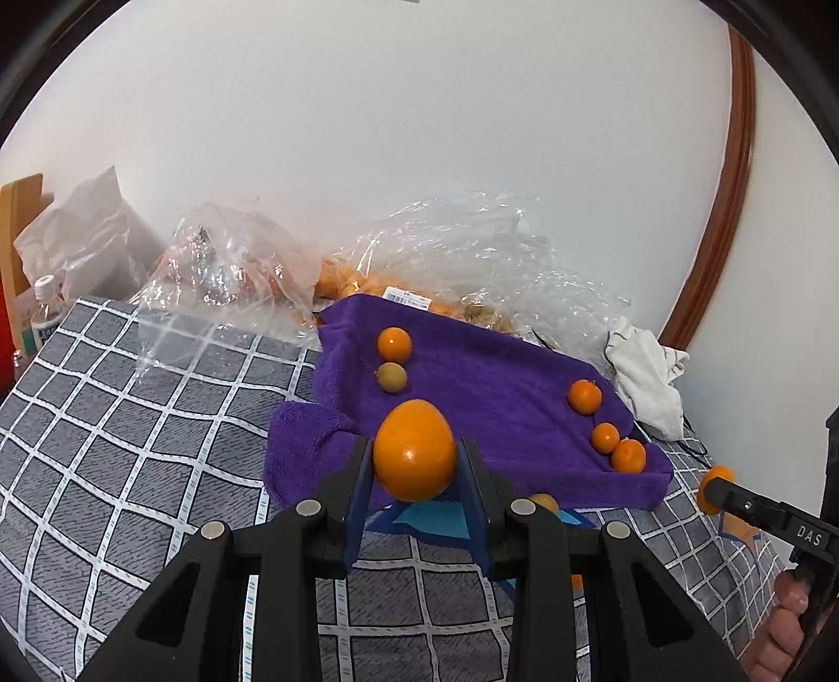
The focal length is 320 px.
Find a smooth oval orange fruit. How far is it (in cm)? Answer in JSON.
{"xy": [415, 453], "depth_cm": 10.6}
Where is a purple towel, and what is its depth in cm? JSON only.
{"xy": [499, 389], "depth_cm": 33.2}
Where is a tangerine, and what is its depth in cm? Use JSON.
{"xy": [627, 455], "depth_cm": 25.3}
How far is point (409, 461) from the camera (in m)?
0.105
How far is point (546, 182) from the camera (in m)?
0.423
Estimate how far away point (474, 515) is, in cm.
8.2
